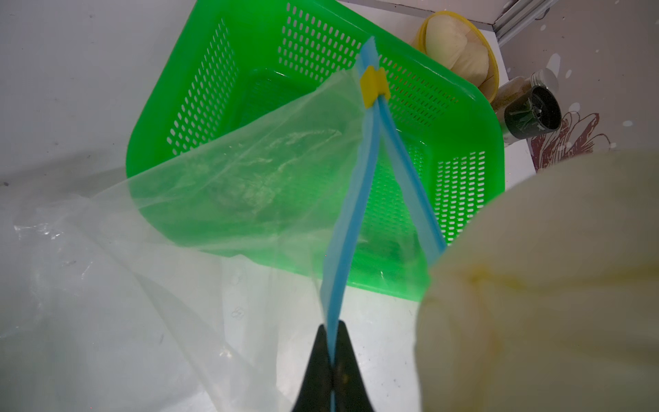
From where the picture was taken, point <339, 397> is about six centimetres away.
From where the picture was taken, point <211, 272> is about twenty-five centimetres away.
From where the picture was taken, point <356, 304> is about thirty centimetres away.
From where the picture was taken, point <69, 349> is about twenty centimetres away.
